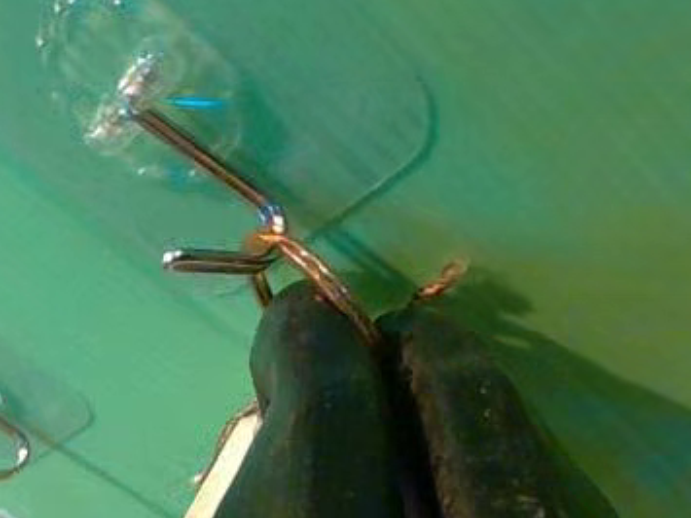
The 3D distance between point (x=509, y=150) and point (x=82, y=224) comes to 7.5 cm.
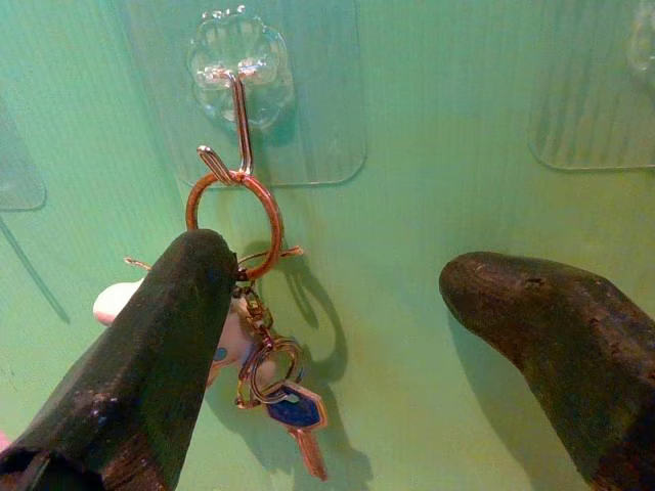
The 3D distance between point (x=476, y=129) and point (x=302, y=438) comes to 10.5 cm.
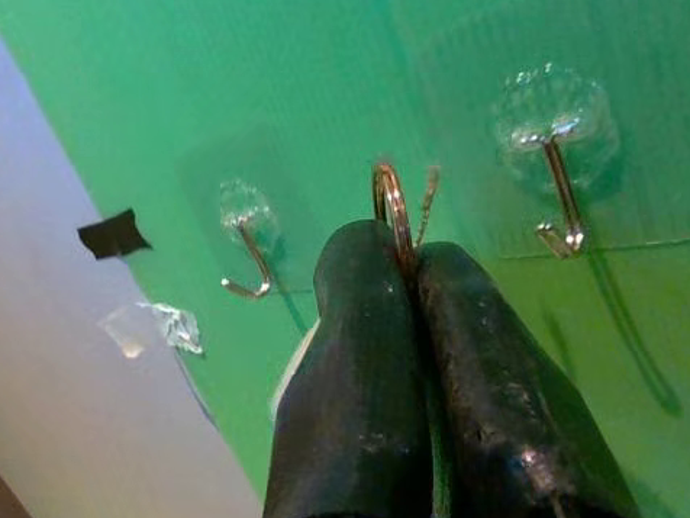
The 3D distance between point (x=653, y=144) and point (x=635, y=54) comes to 2.0 cm.
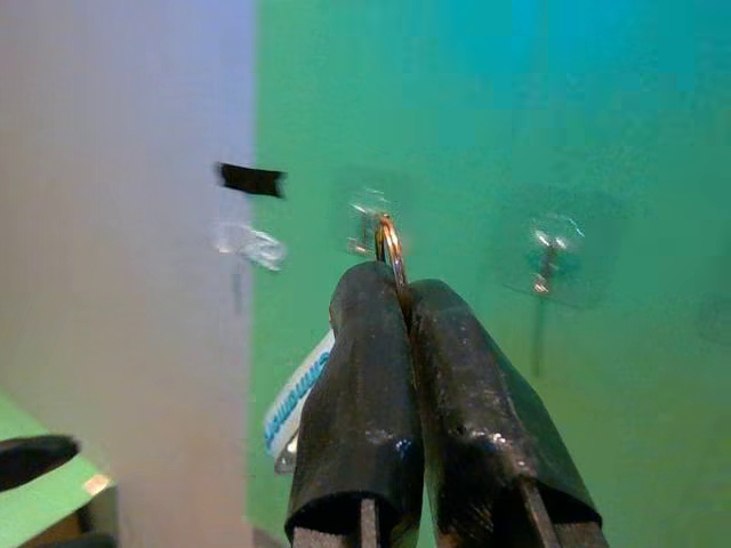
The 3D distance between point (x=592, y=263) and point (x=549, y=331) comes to 4.3 cm.
